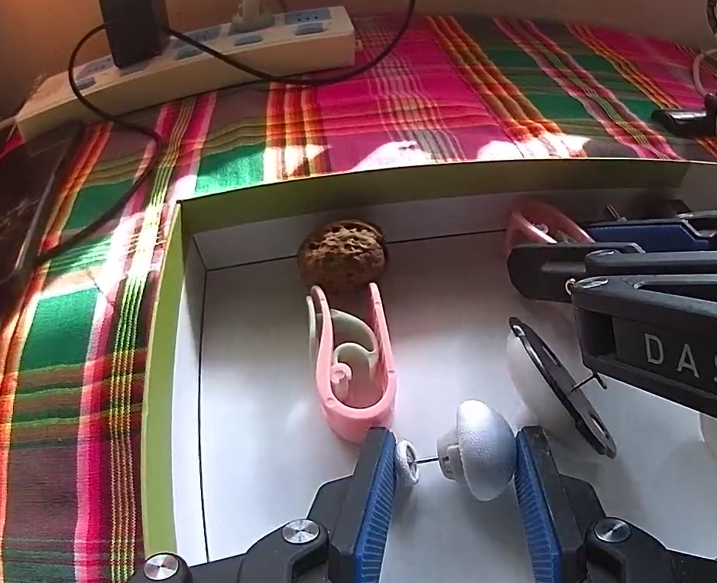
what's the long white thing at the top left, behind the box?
a power strip
Which one is more distant from the lens: the pink clip at (542, 224) or the spot at pixel (55, 265)? Reply in plain English.
That would be the spot at pixel (55, 265).
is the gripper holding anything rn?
Yes, it has a small silvery-white rounded object with a thin metal pin between its jaws.
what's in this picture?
A gripper with blue-lined jaws works over a shallow green-edged box of small items, set on a colorful plaid cloth with a power strip behind it.
Is it more than 2 inches from the camera to the spot at pixel (264, 545)? Answer yes or no.
yes
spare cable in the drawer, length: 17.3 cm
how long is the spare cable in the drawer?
17.3 cm
